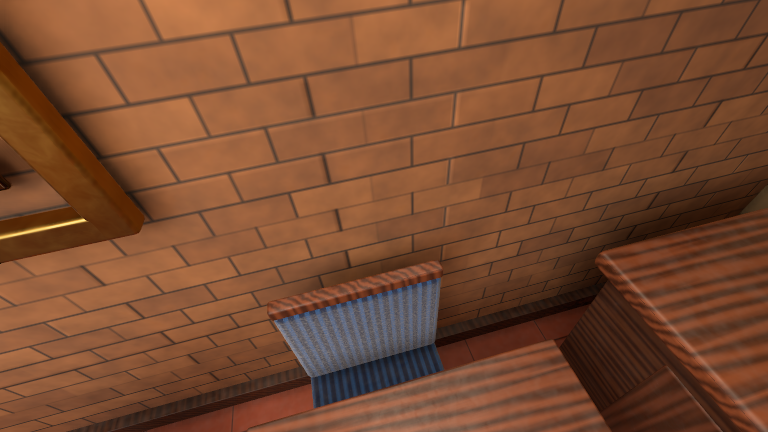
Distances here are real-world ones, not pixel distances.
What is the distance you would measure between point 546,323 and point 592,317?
0.807 m

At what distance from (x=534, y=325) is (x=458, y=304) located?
0.597 m

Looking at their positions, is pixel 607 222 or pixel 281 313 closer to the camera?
pixel 281 313

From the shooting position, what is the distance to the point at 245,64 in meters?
0.743

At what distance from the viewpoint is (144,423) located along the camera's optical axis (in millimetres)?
1705

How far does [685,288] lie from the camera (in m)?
0.994

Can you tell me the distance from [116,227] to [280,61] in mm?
577

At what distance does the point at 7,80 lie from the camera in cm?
58.5

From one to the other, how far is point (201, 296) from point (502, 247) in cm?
125.0

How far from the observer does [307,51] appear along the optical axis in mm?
756

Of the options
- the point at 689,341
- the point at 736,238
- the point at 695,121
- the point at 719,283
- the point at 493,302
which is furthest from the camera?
the point at 493,302

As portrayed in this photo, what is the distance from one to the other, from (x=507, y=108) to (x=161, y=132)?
0.929 metres

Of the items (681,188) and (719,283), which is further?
(681,188)

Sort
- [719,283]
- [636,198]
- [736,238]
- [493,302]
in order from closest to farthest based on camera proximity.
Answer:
[719,283]
[736,238]
[636,198]
[493,302]

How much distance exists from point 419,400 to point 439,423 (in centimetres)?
8.9

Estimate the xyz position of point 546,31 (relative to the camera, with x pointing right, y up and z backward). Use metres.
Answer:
(0.419, 0.476, -0.863)

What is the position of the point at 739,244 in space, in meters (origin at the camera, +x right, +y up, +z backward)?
(1.157, -0.093, -1.090)

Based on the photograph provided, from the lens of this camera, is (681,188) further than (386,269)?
Yes

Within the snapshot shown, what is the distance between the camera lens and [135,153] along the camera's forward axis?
818 millimetres

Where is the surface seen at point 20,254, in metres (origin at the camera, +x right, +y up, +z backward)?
(-0.887, -0.094, -0.817)

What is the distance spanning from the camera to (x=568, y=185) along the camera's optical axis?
1322 millimetres

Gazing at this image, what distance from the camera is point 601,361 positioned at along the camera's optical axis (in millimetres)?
1296

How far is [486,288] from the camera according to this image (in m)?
1.744
